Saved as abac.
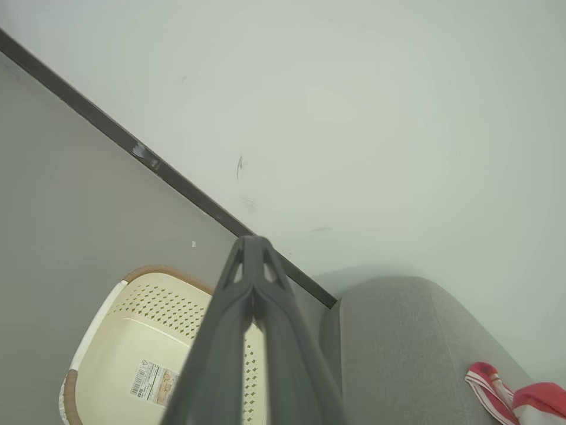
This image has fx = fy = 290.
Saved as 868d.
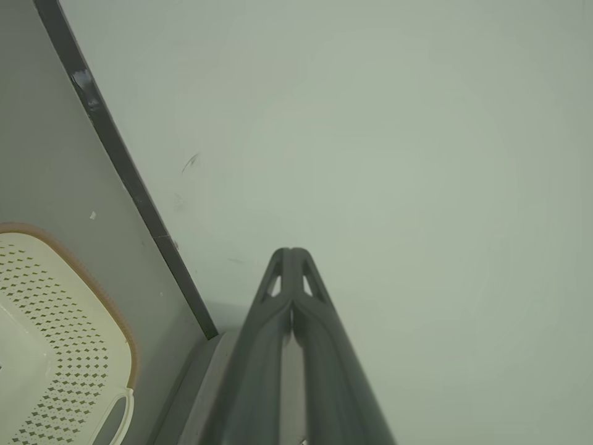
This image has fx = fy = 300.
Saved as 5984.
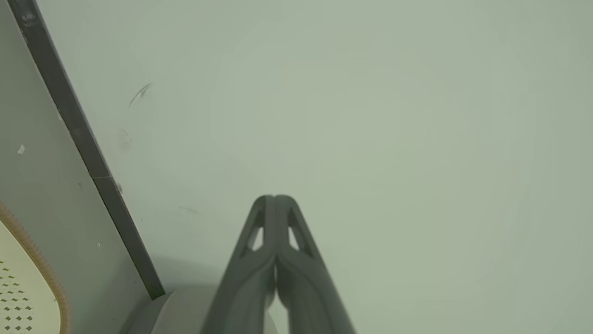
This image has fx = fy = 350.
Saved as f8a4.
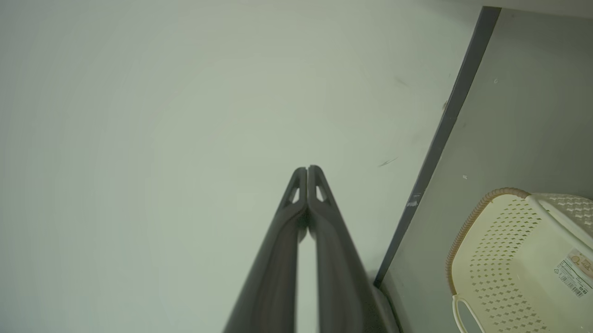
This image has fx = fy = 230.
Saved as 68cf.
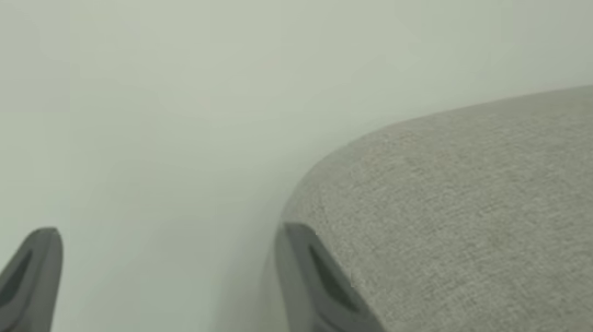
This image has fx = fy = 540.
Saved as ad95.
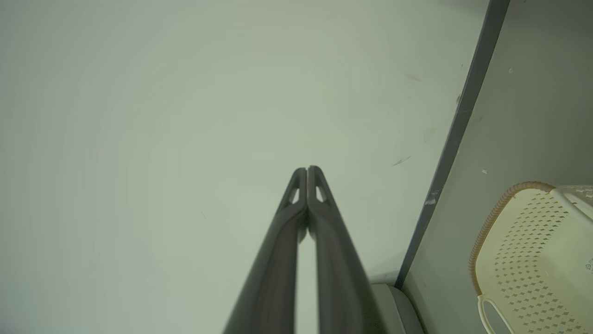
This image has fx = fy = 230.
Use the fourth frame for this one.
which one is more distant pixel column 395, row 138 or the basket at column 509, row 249 pixel column 395, row 138
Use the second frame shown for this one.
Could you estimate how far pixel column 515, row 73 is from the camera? about 436 mm
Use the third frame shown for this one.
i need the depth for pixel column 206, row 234 about 735 mm
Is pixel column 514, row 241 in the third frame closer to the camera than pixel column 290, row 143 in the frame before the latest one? nope
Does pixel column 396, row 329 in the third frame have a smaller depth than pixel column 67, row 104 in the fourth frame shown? nope
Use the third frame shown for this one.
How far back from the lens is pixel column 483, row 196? about 613 mm
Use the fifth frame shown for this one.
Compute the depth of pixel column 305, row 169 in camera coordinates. about 406 mm
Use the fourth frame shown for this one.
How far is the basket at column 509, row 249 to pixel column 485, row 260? about 50 mm
